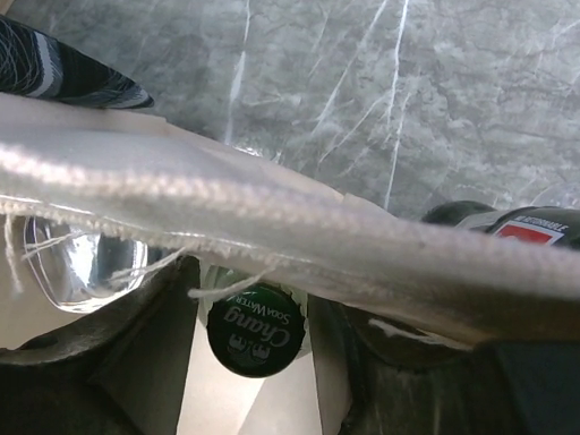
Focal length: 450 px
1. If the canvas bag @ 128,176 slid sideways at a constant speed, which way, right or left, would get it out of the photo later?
right
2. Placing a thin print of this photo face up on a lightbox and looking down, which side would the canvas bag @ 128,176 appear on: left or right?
left
